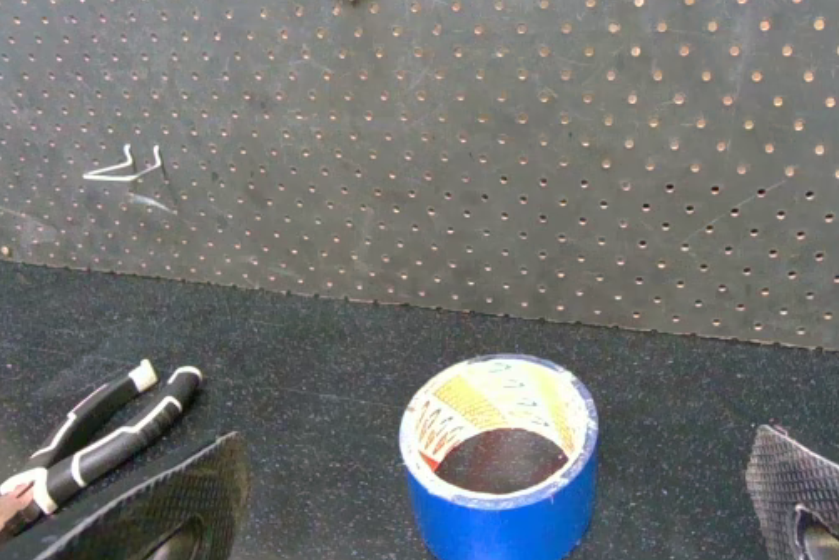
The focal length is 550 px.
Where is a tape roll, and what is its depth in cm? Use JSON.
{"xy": [503, 390], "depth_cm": 29.0}
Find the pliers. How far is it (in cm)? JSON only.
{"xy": [69, 463], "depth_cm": 28.4}
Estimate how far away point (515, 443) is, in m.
0.297
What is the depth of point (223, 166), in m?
0.406
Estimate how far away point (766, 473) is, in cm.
9.3
